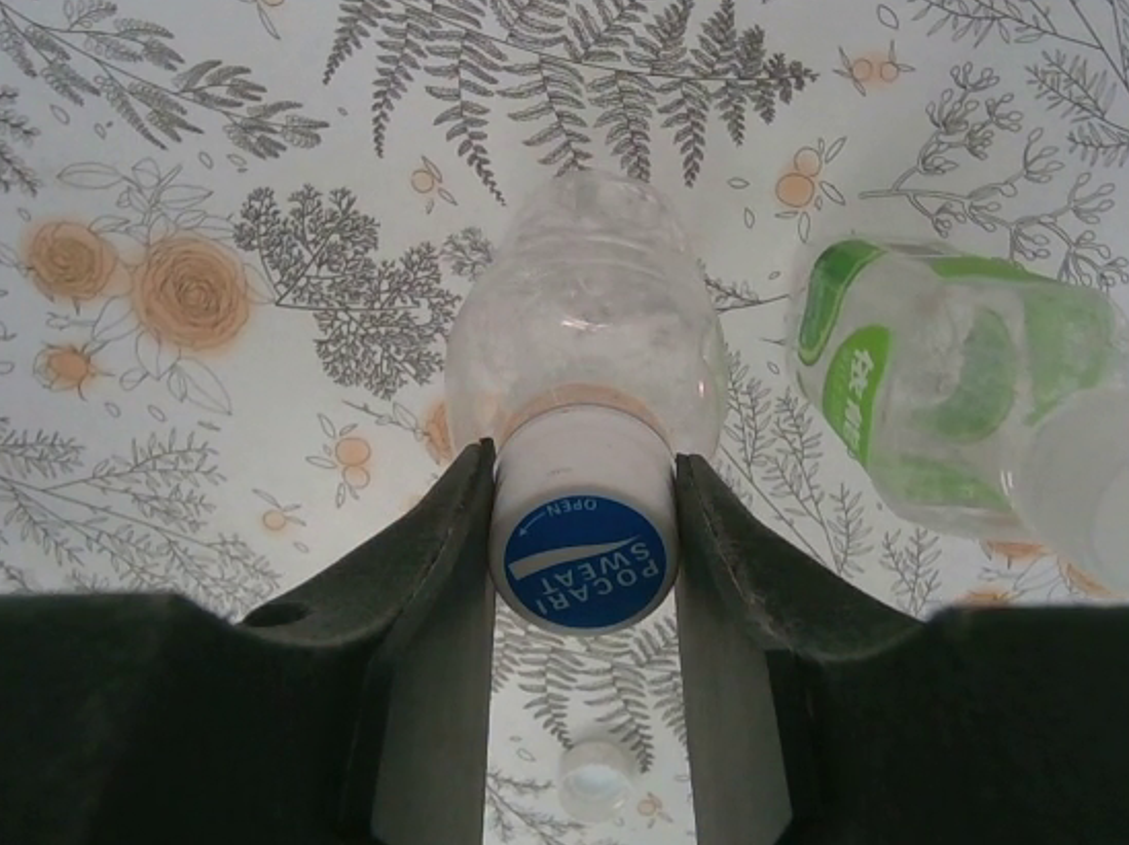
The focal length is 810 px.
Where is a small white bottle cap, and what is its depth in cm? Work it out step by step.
Location: (585, 539)
Edges: (584, 406), (584, 634)
Size in the image = 634 - 406 = 228 px
Physical size ≈ 3.6 cm
Distance from the camera = focal length · physical size / size in the image = 810 · 3.6 / 228 = 12.8 cm
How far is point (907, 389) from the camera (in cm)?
18.2
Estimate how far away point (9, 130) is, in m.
0.263
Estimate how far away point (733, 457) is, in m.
0.301
